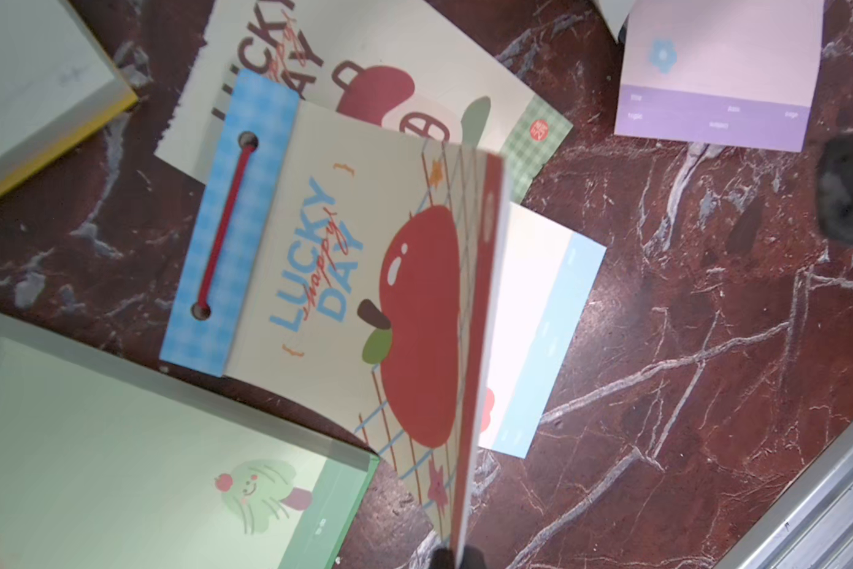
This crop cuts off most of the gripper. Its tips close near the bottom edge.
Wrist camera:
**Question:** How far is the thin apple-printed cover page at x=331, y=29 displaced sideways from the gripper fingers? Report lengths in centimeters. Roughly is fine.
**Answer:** Roughly 4 cm to the left.

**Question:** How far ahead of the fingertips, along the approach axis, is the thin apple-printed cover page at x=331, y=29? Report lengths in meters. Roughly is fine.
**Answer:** Close to 0.11 m.

